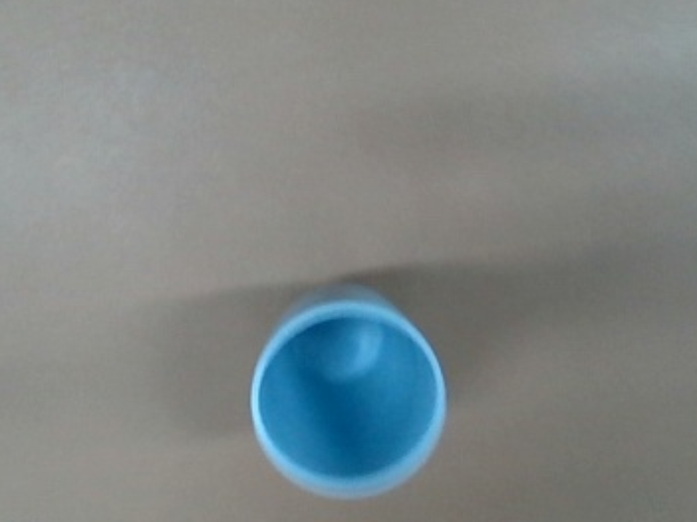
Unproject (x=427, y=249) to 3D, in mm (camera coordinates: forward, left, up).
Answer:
(397, -40, 6)

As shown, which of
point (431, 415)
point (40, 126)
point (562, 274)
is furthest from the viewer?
point (562, 274)

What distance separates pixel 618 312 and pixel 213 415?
22.0 cm

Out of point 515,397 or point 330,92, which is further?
point 515,397

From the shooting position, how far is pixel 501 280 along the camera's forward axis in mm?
402

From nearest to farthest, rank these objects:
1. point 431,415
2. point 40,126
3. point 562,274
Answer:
point 431,415 < point 40,126 < point 562,274

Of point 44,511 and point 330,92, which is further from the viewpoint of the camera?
point 44,511

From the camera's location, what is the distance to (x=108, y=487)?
0.406 metres

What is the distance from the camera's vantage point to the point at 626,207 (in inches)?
15.73

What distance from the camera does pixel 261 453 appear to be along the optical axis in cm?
40.9

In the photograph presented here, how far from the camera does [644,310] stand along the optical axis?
0.409 meters

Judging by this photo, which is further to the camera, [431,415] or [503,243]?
[503,243]

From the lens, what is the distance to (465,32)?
381 millimetres

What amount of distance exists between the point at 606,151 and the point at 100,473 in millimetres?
313

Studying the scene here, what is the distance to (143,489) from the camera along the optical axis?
0.407 metres

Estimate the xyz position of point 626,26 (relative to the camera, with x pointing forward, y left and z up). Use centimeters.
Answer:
(38.5, -13.6, 11.5)

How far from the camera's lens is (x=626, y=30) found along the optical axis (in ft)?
1.265

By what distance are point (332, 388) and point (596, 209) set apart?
163 mm

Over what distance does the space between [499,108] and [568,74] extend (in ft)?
0.124

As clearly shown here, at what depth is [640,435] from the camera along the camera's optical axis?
1.378 ft

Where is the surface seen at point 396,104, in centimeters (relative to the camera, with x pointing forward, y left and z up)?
(38.4, -2.3, 7.7)

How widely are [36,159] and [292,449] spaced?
7.60 inches

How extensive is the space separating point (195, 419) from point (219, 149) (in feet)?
0.465
